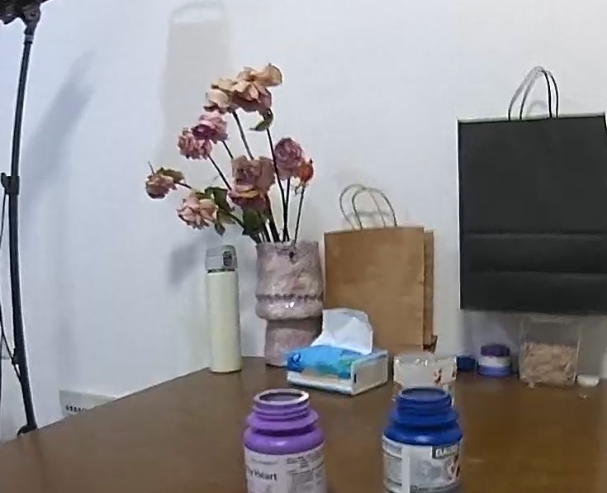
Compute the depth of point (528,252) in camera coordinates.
I'd estimate 0.742 meters.

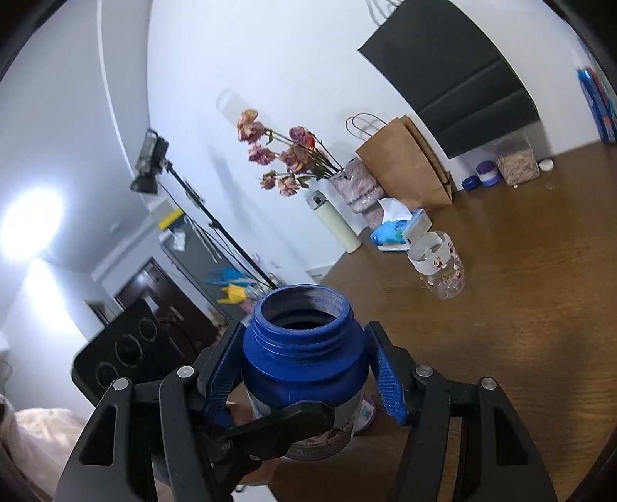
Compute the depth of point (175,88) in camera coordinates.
I'd estimate 1.014 meters.

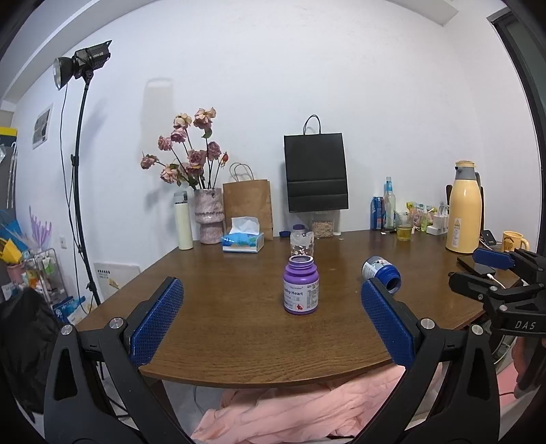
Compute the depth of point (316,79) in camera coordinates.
I'd estimate 0.891 meters.

